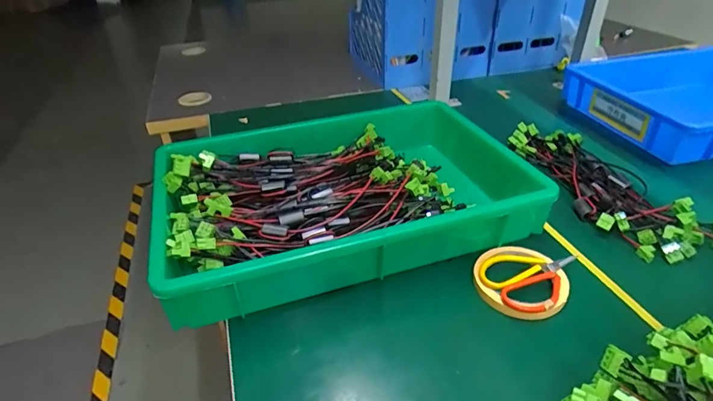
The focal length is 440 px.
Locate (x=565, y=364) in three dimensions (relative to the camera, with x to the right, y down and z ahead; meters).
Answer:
(0.192, 0.151, 0.403)

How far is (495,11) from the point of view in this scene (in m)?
0.978

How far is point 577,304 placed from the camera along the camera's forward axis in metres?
0.448

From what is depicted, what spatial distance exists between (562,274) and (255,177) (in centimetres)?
37.7

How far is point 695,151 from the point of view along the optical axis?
668 mm

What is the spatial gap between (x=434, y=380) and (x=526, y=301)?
0.131 m

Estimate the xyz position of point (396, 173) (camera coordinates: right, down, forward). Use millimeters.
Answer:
(54, -36, 589)

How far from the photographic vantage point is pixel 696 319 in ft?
1.187

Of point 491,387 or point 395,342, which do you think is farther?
point 395,342

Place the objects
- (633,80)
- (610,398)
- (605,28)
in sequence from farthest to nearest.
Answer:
(605,28)
(633,80)
(610,398)

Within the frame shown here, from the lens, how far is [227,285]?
1.322 feet

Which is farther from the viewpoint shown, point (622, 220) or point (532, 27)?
point (532, 27)

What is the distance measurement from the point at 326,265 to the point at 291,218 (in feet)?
0.292

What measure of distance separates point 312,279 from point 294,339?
0.060 metres

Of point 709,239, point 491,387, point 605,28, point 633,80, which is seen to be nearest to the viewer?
point 491,387

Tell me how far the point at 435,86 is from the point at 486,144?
27.7 cm

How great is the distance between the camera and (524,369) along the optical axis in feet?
1.310

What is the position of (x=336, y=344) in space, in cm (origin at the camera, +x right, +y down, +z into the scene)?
(-1.9, 13.8, 42.0)

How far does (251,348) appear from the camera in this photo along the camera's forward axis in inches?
16.90

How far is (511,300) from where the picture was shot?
17.49 inches

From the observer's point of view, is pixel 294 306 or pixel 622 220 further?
pixel 622 220

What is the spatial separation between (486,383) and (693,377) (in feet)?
0.496

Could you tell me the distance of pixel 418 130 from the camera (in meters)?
0.733
